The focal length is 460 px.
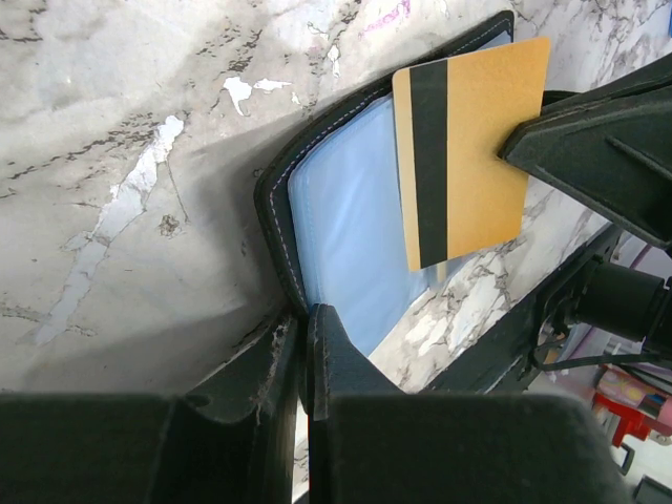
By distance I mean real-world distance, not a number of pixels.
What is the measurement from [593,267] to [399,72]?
348mm

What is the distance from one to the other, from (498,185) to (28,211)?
0.516ft

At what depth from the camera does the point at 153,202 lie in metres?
0.11

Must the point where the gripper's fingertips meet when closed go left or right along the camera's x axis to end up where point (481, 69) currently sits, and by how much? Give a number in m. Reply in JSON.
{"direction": "right", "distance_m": 0.057}

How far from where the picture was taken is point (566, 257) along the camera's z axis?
393mm

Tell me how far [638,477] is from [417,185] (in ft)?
9.79

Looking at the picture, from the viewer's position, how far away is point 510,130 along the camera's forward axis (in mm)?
169

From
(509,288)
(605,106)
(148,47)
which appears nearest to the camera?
(148,47)

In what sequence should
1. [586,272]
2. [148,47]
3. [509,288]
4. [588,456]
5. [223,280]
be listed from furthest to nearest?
[586,272] → [509,288] → [223,280] → [148,47] → [588,456]

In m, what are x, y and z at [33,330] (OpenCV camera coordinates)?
(-0.066, 0.017, 0.097)

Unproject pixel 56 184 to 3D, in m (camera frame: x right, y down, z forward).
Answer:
(-0.057, -0.014, 0.092)

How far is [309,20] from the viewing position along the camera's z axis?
0.406 feet

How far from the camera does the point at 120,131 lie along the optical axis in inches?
3.85

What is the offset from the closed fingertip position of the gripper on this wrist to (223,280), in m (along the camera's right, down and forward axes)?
(-0.024, -0.012, -0.018)

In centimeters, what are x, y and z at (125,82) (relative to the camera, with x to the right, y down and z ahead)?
(-4.4, -3.6, 9.5)

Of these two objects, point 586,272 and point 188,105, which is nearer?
point 188,105

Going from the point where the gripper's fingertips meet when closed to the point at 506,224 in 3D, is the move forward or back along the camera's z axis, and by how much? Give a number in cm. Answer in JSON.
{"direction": "forward", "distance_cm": 4.6}

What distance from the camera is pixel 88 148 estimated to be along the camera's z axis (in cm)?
9.4

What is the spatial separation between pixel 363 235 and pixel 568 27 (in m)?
0.19

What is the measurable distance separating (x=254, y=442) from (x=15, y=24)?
3.25 inches

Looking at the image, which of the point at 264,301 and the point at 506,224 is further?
the point at 506,224

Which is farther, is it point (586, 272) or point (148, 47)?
point (586, 272)

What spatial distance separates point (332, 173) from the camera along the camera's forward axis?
13.4cm

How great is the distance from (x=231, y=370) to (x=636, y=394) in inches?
32.19

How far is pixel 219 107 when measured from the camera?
0.11m

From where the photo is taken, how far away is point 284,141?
131 millimetres

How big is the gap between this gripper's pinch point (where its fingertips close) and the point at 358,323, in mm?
26
